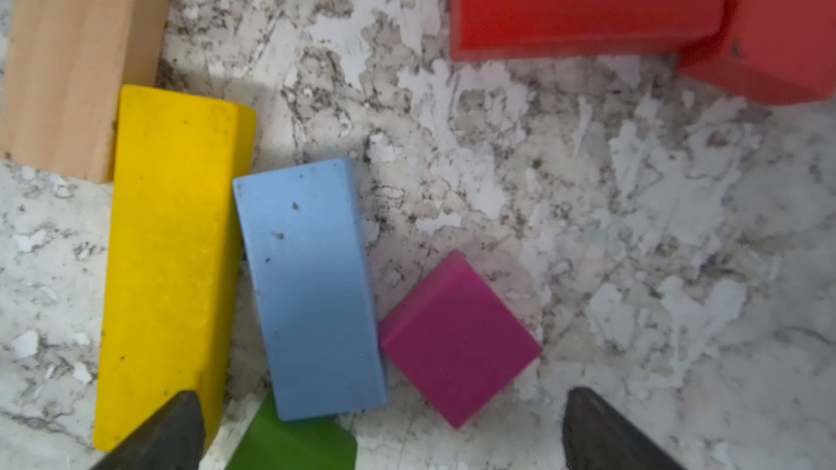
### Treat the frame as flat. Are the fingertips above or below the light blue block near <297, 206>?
Below

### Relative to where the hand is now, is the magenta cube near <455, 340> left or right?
Right

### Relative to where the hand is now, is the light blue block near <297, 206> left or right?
Left

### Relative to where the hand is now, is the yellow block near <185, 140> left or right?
Left

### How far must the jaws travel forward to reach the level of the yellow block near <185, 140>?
Roughly 2.6 centimeters

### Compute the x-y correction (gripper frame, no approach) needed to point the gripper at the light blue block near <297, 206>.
1.9 centimeters left, then 4.4 centimeters up

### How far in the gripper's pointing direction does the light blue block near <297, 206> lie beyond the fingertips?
Roughly 2.0 centimeters

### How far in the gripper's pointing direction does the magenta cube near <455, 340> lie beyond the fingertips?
Roughly 0.8 centimeters

